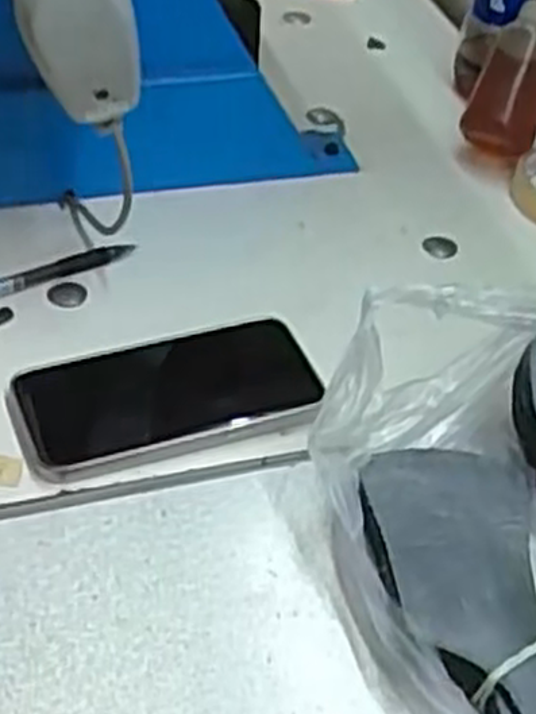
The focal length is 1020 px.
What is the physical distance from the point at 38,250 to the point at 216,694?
0.324 metres

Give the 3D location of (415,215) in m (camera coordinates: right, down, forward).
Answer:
(0.103, -0.096, 0.726)

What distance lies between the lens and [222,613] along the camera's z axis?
46.0 centimetres

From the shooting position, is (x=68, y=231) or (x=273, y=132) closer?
(x=68, y=231)

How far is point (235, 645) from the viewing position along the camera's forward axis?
1.471 ft

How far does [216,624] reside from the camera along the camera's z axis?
0.456 metres

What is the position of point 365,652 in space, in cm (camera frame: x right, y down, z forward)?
(4.4, 13.4, 44.8)

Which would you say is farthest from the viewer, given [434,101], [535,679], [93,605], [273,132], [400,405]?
[434,101]

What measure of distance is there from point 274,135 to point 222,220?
0.082m

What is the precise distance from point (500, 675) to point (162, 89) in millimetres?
431

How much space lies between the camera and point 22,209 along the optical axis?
694 mm

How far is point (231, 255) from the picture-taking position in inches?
26.81

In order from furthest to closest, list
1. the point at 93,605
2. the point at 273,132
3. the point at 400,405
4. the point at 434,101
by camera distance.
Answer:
the point at 434,101 → the point at 273,132 → the point at 400,405 → the point at 93,605

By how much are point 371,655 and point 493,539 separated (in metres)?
0.078

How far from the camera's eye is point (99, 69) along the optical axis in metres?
0.553

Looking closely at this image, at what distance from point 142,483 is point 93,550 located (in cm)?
5.5

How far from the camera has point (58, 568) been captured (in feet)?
1.555

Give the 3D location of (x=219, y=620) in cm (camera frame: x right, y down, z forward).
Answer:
(-2.2, 12.1, 45.7)

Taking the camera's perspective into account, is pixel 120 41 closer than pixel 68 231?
Yes

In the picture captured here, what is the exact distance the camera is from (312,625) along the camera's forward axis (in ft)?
1.516

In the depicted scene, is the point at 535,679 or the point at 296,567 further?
the point at 296,567

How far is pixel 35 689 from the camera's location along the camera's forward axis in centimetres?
42.8

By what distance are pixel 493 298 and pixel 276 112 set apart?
0.997 ft
